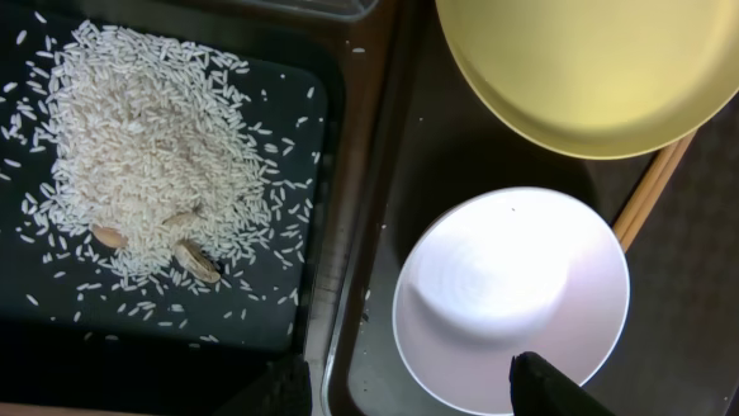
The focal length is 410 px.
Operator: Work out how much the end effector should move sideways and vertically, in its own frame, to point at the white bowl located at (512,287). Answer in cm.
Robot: 6.3 centimetres to the right, then 6.7 centimetres down
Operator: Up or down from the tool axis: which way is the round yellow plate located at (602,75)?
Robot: Up
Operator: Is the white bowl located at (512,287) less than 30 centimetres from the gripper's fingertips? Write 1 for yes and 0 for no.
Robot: 1
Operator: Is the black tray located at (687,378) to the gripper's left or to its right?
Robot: Right
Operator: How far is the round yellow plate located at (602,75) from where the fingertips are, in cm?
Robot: 20.6 centimetres
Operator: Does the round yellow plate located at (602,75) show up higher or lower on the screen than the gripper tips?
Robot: Higher
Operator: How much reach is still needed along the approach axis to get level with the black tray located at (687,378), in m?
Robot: 0.135 metres
